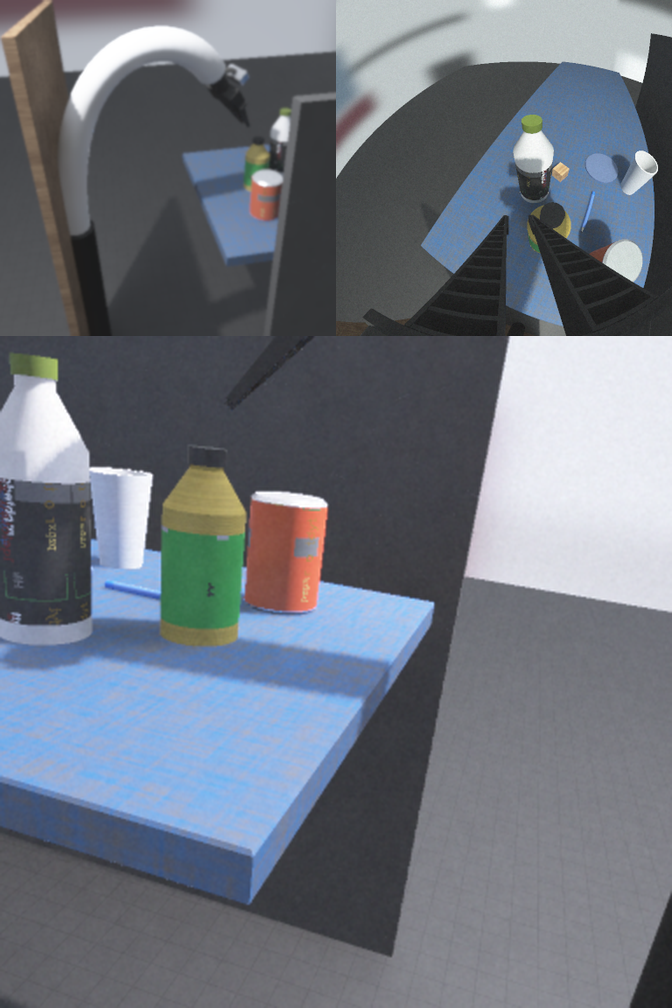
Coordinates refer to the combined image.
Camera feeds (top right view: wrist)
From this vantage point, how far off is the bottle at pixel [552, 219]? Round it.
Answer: 16 centimeters
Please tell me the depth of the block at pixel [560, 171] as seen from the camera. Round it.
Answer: 34 centimeters
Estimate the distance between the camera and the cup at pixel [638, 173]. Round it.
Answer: 23 centimeters
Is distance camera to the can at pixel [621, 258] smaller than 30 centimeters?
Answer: Yes
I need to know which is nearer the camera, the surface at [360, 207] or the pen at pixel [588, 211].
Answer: The pen at pixel [588, 211]
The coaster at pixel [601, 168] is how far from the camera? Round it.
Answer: 35 centimeters
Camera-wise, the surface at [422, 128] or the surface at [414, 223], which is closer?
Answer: The surface at [414, 223]
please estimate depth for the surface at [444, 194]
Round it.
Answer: 132 centimeters
